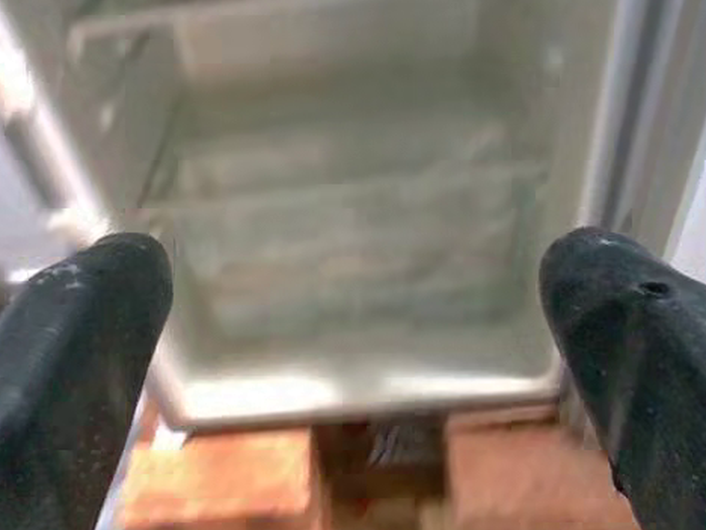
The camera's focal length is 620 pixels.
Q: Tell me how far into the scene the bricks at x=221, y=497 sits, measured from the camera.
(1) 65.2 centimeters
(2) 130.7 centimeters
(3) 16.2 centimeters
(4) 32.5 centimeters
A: 1
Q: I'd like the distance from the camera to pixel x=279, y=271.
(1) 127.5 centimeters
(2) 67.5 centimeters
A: 2
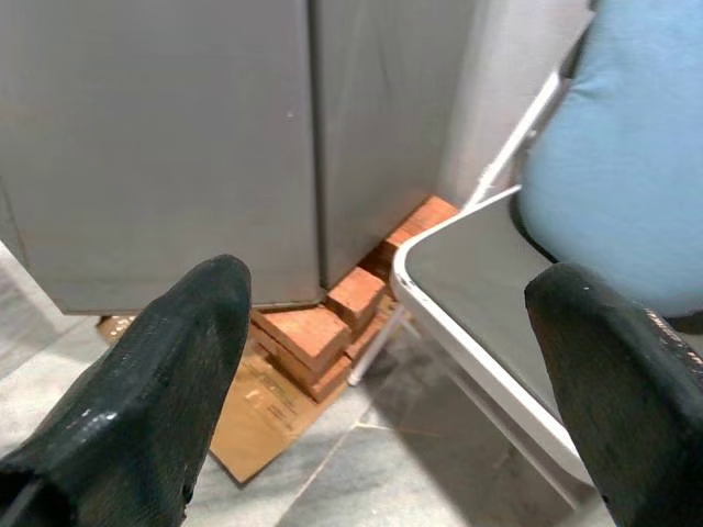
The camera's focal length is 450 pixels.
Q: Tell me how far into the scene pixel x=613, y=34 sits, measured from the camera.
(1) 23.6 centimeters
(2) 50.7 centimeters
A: 2
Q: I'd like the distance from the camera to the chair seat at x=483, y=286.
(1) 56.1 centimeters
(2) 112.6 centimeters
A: 1
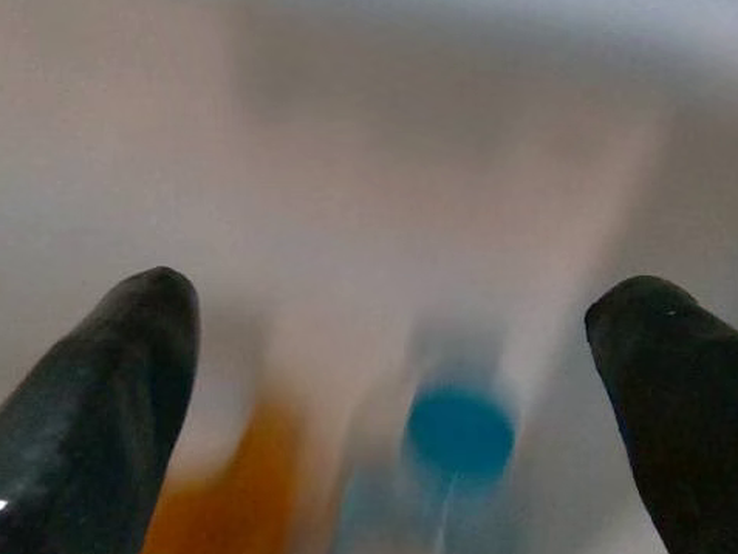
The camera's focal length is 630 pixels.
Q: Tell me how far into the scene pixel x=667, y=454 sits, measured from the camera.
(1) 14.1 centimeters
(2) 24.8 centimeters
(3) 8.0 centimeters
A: 3
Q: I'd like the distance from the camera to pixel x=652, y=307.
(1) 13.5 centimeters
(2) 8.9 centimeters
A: 2
